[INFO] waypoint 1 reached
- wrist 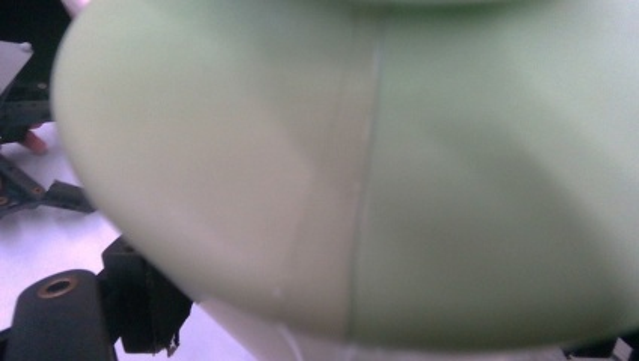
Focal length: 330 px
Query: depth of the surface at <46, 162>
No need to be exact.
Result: 0.31 m
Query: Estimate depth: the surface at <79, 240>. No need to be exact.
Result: 0.27 m
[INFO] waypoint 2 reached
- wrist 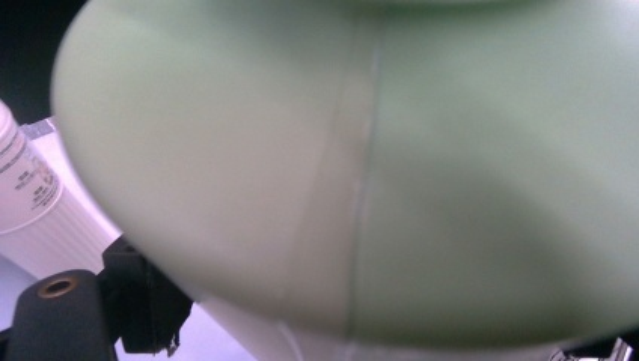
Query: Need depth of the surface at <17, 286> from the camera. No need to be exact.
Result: 0.27 m
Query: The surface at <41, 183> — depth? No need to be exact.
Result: 0.19 m
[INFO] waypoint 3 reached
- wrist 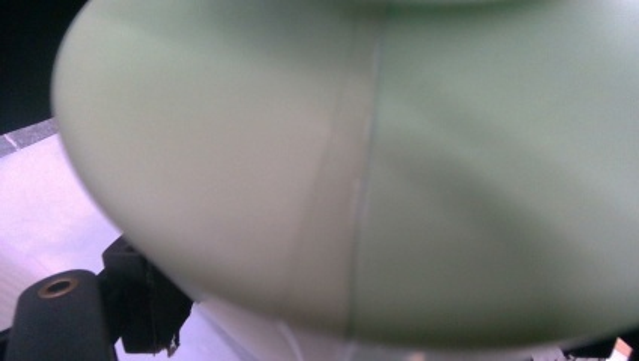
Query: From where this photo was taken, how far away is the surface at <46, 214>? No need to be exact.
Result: 0.32 m
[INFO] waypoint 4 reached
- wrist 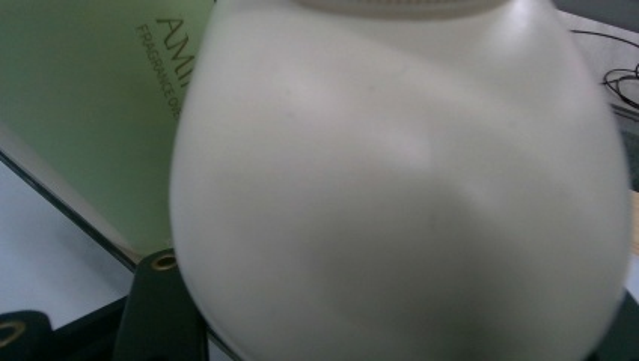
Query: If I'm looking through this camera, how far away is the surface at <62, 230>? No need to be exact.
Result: 0.23 m
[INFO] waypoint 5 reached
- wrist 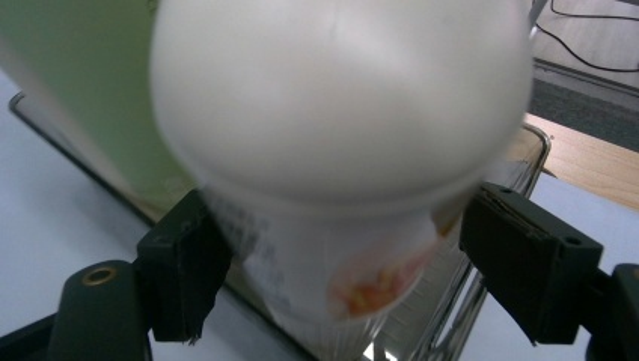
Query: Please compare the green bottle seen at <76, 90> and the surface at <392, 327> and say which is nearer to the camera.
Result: The green bottle seen at <76, 90>
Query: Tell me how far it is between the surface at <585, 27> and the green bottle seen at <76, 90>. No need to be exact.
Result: 1.97 m
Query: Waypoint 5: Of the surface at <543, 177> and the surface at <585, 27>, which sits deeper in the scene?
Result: The surface at <585, 27>
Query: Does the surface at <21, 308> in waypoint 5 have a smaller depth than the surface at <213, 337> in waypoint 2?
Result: Yes
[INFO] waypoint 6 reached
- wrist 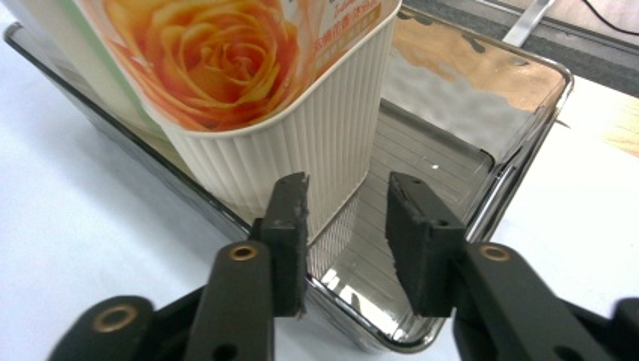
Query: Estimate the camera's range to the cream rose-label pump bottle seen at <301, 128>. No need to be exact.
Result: 0.09 m
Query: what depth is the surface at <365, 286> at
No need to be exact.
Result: 0.18 m
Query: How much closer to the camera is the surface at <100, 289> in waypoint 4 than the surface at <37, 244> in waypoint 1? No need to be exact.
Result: 0.05 m
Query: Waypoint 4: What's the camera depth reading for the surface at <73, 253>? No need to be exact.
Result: 0.22 m
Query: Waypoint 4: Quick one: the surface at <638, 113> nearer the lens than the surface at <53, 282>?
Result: No
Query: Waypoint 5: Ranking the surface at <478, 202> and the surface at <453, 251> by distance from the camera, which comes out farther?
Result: The surface at <453, 251>
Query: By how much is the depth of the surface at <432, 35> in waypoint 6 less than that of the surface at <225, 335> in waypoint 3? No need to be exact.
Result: 0.08 m
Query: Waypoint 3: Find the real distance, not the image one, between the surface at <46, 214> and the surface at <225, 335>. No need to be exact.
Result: 0.22 m
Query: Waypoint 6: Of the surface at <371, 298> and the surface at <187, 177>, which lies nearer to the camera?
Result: The surface at <187, 177>
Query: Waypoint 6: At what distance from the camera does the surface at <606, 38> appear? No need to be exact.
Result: 1.22 m
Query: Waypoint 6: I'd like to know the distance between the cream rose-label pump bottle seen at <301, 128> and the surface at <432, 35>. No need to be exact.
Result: 0.13 m
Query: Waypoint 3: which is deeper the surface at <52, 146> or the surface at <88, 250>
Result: The surface at <52, 146>
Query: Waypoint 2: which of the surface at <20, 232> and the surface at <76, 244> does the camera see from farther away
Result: The surface at <76, 244>
